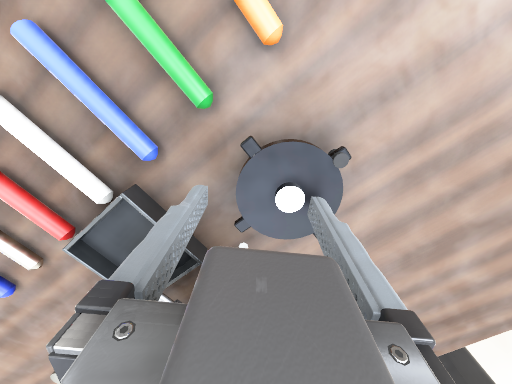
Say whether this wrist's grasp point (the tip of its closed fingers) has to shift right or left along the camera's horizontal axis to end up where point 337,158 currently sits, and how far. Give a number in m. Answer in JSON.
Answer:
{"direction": "right", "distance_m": 0.060}

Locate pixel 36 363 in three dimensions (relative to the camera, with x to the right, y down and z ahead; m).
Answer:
(-0.359, 0.280, 0.344)

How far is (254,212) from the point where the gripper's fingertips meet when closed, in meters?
0.020

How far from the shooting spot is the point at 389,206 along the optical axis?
0.218 metres

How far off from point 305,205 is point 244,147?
71mm

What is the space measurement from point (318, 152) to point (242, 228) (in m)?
0.094

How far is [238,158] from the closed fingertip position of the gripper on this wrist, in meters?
0.053

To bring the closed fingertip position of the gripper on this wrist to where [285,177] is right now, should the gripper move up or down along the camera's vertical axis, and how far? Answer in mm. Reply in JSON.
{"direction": "up", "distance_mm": 19}

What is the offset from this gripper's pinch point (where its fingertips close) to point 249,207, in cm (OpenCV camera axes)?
(-0.8, 0.7, 1.4)

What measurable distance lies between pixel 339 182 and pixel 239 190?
82 mm

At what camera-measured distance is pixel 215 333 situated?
0.102 feet

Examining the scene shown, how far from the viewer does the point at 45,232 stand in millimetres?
239

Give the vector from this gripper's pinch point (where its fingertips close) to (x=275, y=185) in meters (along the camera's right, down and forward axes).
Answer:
(0.014, -0.012, 0.005)

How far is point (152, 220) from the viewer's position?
0.202m

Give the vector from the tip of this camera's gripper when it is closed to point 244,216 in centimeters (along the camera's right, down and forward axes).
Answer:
(-1.2, 1.5, 1.8)

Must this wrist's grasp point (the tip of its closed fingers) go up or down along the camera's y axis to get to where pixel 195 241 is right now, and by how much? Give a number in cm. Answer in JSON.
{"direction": "down", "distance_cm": 4.8}

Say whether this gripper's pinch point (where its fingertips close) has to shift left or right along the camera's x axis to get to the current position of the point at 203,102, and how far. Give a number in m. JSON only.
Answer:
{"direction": "left", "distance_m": 0.044}

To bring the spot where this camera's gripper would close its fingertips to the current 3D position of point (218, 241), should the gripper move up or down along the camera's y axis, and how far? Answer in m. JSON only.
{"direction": "down", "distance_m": 0.050}

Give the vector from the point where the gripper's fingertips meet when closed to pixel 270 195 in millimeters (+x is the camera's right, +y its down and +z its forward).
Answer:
(10, -4, 9)

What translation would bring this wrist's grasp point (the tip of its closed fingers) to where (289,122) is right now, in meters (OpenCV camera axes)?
(0.027, -0.068, 0.018)
